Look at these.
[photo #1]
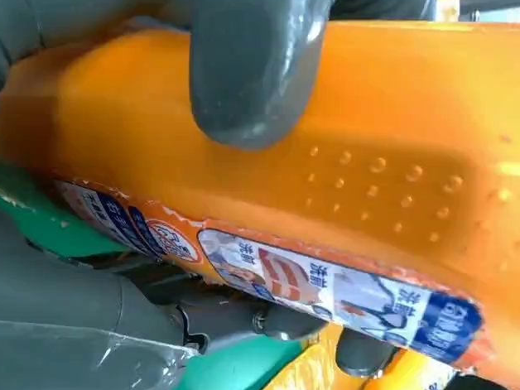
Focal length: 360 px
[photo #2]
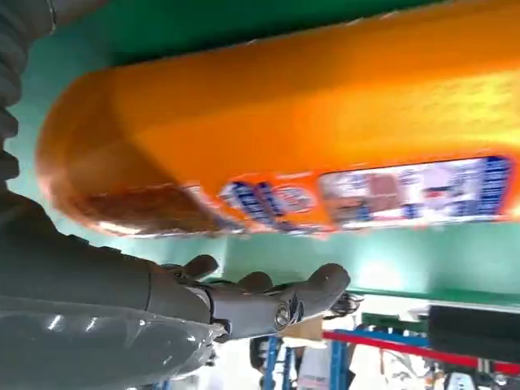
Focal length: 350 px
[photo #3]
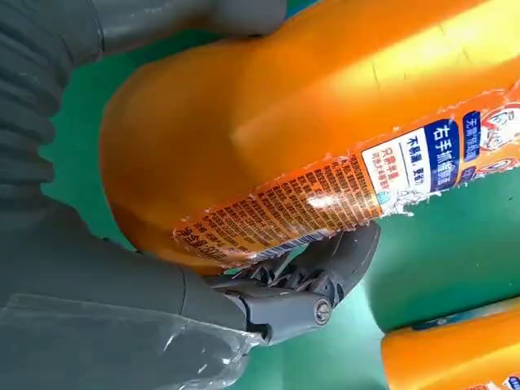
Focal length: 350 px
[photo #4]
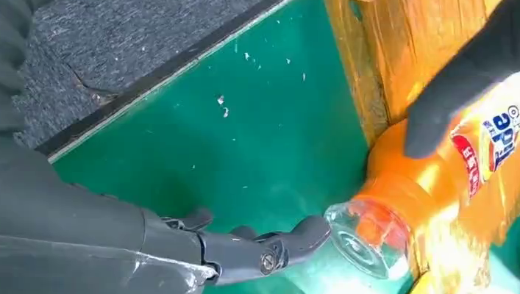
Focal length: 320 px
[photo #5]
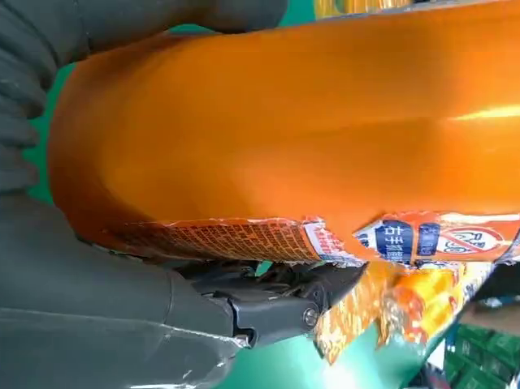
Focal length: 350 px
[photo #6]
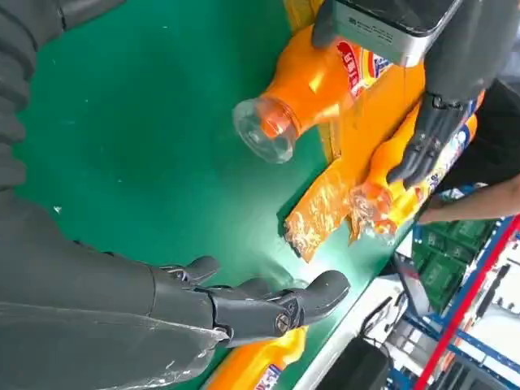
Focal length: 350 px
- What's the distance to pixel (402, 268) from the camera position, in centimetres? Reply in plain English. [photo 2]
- It's 45.2 cm away.
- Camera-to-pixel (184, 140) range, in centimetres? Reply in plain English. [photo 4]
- It's 16.6 cm away.
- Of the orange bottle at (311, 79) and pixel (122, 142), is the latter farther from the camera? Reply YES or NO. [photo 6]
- NO
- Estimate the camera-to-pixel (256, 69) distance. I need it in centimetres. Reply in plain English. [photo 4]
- 18.7 cm or so.
